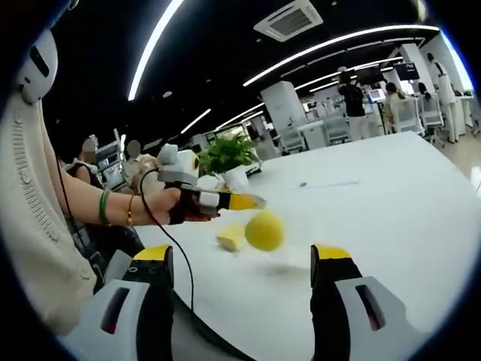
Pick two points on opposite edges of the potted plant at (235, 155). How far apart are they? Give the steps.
Real size ≈ 26.2 cm
Edge pixels: (220, 175), (248, 141)
Apparent size = √((248 - 220)² + (175 - 141)²) = 44 px
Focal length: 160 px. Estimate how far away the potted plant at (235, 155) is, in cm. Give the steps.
Depth = focal length × real size / apparent size = 160 × 26.2 / 44 = 95.3 cm
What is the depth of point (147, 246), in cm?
64.9
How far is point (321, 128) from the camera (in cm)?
279.4
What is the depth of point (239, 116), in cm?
534.8
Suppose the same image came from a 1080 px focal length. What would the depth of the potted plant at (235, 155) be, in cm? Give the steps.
Depth = focal length × real size / apparent size = 1080 × 26.2 / 44 = 643.1 cm
